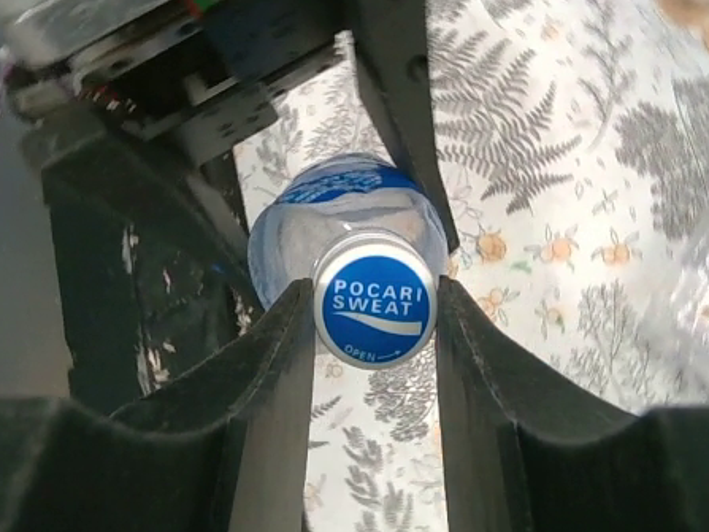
1. Work out how far left or right the Pocari Sweat bottle located at x=357, y=210 is from the claw. Measure in inches. Format: JSON Positive means right.
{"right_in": -0.3}
2. Is 0.87 inches more than the distance from the fingertips to the blue-topped bottle cap located at x=375, y=286? Format: JSON
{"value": true}
3. Would the gripper still be short of the Pocari Sweat bottle located at x=357, y=210 after advancing 1.1 inches in the direction it points? Format: JSON
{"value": true}
